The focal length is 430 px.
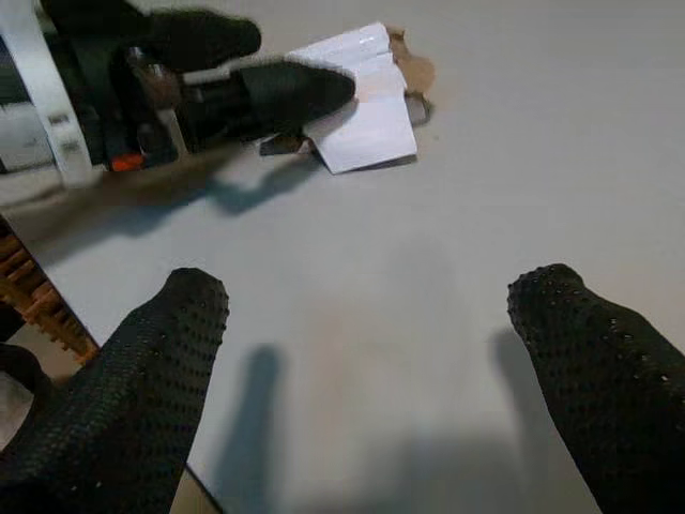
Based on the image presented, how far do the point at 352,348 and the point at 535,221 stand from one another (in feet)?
0.27

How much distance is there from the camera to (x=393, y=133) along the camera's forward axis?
182mm

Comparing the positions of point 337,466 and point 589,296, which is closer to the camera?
point 589,296

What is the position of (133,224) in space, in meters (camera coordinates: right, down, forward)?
(-0.087, -0.012, 0.180)

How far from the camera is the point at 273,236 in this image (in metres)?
0.17

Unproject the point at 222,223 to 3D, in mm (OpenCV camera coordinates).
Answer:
(-48, -12, 175)

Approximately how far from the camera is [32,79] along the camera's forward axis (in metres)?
0.13

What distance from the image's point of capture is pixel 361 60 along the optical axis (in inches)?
7.87

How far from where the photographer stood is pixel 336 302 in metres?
0.14

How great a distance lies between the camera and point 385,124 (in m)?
0.18

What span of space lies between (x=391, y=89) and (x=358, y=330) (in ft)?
0.36

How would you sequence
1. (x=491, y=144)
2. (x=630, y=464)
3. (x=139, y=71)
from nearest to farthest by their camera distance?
(x=630, y=464), (x=139, y=71), (x=491, y=144)

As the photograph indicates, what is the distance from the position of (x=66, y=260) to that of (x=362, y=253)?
11.6 centimetres

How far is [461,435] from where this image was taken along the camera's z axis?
0.11m

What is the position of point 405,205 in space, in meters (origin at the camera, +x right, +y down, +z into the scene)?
(0.025, -0.019, 0.171)

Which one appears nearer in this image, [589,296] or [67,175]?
[589,296]

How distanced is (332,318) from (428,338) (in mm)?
31

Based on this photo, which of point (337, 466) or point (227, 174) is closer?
point (337, 466)

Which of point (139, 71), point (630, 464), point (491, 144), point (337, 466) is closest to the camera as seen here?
point (630, 464)

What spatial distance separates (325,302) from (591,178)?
115mm

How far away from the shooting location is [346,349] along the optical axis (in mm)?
131

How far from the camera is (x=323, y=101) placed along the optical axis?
175 mm
